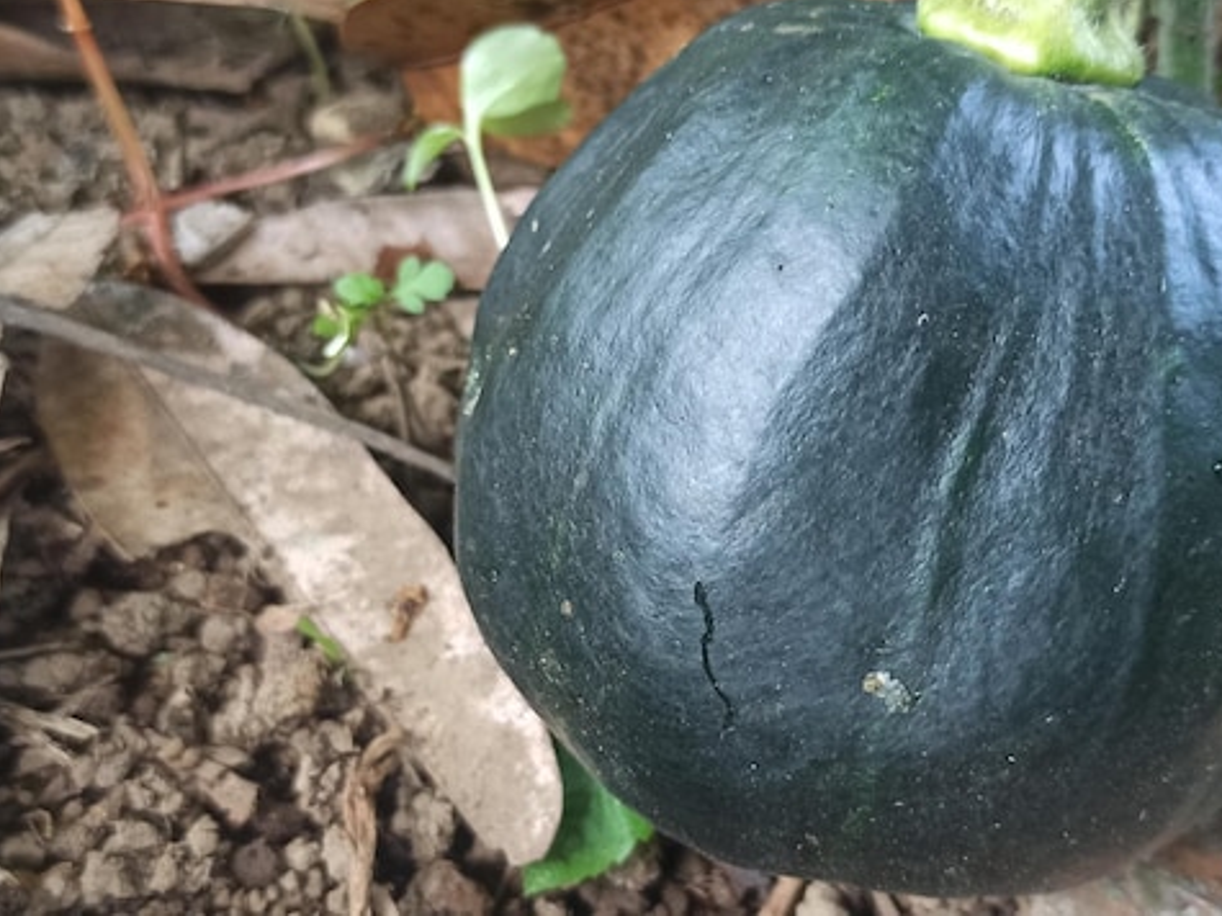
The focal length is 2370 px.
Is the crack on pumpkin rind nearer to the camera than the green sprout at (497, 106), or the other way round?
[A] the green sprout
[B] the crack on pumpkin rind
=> B
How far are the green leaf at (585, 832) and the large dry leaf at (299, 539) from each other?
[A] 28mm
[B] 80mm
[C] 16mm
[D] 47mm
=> B
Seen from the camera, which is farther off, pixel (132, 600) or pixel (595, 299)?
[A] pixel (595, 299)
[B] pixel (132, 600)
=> B
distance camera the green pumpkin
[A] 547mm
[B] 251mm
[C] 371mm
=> C
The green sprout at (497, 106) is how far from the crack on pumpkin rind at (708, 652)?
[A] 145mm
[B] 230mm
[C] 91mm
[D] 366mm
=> A
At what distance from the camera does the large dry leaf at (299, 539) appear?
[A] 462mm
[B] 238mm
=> A
